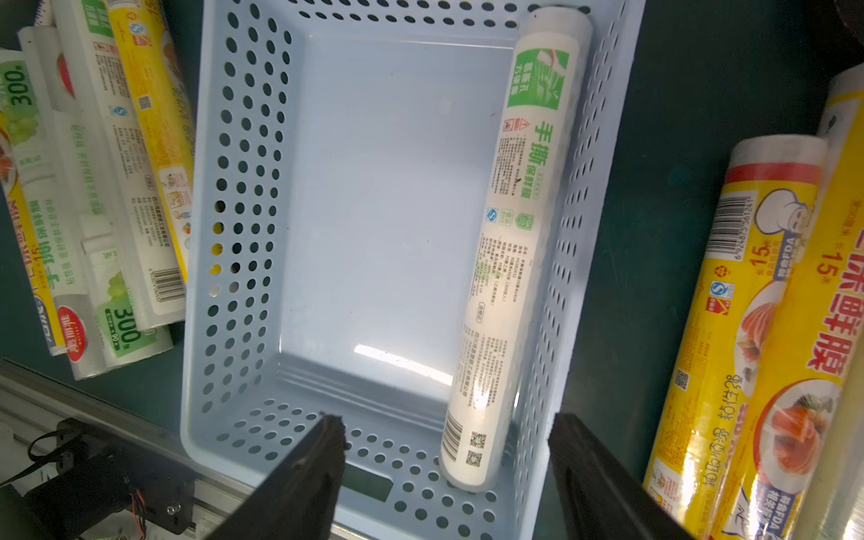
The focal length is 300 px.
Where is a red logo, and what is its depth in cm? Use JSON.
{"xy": [76, 330], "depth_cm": 29.5}
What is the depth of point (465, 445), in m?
0.211
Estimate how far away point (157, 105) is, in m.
0.268
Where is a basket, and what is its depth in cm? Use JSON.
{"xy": [352, 94], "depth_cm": 26.0}
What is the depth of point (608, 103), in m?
0.151
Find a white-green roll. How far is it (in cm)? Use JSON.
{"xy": [550, 53], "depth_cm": 18.6}
